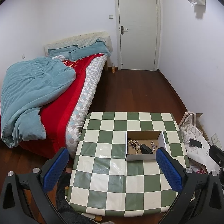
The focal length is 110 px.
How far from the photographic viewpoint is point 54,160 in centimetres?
8.3

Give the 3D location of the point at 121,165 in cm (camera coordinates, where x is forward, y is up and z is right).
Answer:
(42.0, -23.5, 4.1)

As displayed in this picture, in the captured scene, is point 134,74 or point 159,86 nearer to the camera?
point 159,86

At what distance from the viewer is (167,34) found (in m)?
1.364

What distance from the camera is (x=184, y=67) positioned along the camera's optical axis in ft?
3.719

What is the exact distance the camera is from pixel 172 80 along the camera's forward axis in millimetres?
1567

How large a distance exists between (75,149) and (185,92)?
1478 mm

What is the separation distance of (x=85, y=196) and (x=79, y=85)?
0.817 metres

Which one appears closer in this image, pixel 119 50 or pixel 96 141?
pixel 96 141

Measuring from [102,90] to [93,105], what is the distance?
1.250 feet

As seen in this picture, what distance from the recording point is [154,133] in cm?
47.5

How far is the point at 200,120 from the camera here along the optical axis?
2.761 feet

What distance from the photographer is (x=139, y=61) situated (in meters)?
2.159

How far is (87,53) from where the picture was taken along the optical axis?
5.486 feet

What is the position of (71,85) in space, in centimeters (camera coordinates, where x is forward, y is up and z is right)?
(86.3, 23.2, -35.7)

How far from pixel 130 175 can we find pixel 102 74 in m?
2.112

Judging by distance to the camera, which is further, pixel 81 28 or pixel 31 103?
pixel 81 28
